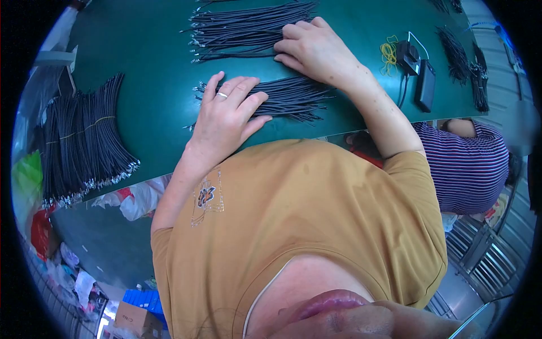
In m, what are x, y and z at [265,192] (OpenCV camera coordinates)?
(-0.015, 0.025, 0.203)

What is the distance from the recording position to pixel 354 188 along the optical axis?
0.205 meters

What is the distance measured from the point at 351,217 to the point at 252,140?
21.0 cm

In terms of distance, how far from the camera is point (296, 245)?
0.148 meters

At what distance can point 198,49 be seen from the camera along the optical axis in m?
0.227

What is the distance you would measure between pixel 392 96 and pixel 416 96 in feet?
0.365

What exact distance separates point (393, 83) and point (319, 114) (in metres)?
0.233

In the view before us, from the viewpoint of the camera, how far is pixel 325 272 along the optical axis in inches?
5.38

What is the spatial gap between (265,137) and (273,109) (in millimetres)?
54

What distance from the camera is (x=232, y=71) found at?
0.264 metres

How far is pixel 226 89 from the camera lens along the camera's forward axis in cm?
23.0

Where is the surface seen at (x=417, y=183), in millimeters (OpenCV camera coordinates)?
(218, 18, 205)

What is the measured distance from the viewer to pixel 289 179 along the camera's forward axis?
8.22 inches

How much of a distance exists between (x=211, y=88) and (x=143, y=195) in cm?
56.8

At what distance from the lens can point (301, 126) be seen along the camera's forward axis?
0.314 meters

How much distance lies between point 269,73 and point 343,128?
18.4 centimetres

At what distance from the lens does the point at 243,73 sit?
0.268 meters

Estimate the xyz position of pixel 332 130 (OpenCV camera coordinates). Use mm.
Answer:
(109, -82, 329)
